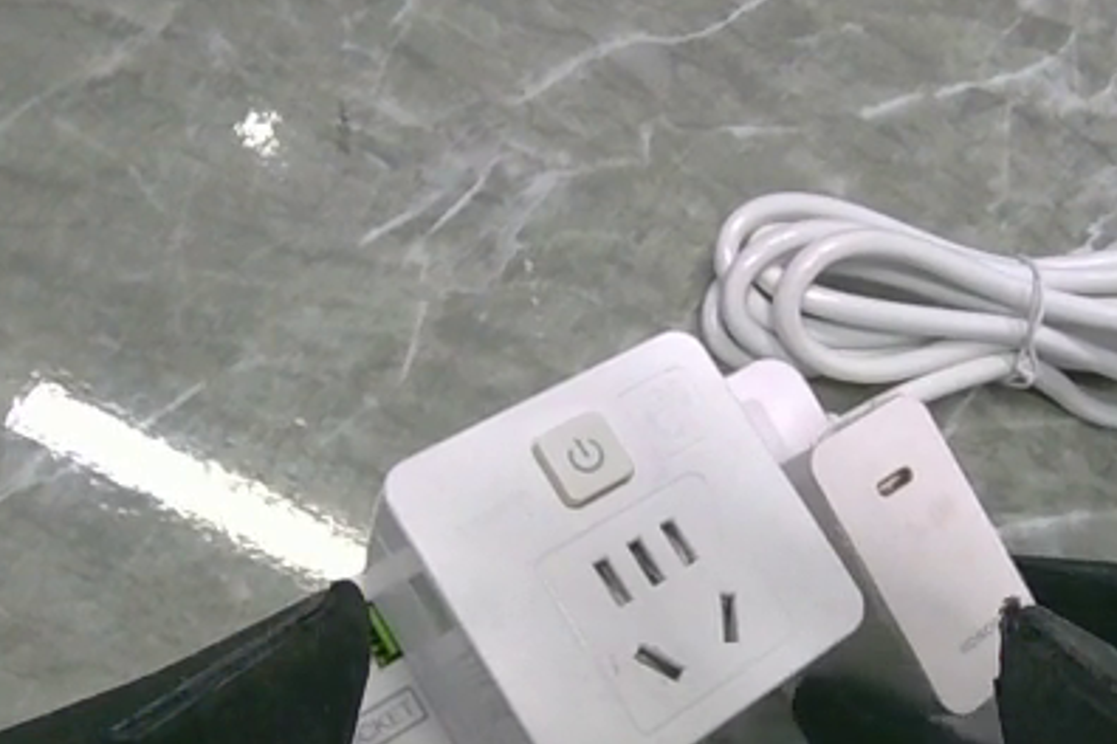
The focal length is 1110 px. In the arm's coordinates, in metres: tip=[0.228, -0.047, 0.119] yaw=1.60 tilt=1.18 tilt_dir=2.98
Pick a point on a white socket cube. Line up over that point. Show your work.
White socket cube: pixel (616, 612)
Where the gripper would land: (632, 639)
Gap right in the picture ≈ -0.003 m
Gap up in the picture ≈ 0.004 m
Picture right, in the arm's axes = (cos(yaw), sin(yaw)) = (cos(1.60), sin(1.60)) = (-0.029, 1.000)
Picture up, in the arm's axes = (-sin(yaw), cos(yaw)) = (-1.000, -0.029)
Move = gap right × picture right + gap up × picture up = -0.003 × (-0.029, 1.000) + 0.004 × (-1.000, -0.029) = (-0.004, -0.003) m
New position = tip + move = (0.228, -0.047) + (-0.004, -0.003) = (0.224, -0.050) m
Distance to move = √((-0.004)² + (-0.003)²) = 0.005 m
Already lined up (within 0.02 m)? 0.005 < 0.02, so yes
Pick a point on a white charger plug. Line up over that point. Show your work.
White charger plug: pixel (912, 548)
Where the gripper would land: (632, 639)
Gap right in the picture ≈ 0.053 m
Gap up in the picture ≈ 0.020 m
Picture right, in the arm's axes = (cos(yaw), sin(yaw)) = (cos(1.60), sin(1.60)) = (-0.029, 1.000)
Picture up, in the arm's axes = (-sin(yaw), cos(yaw)) = (-1.000, -0.029)
Move = gap right × picture right + gap up × picture up = 0.053 × (-0.029, 1.000) + 0.020 × (-1.000, -0.029) = (-0.022, 0.052) m
New position = tip + move = (0.228, -0.047) + (-0.022, 0.052) = (0.206, 0.005) m
Distance to move = √((-0.022)² + 0.052²) = 0.056 m
Already lined up (within 0.02 m)? 0.056 ≥ 0.02, so no
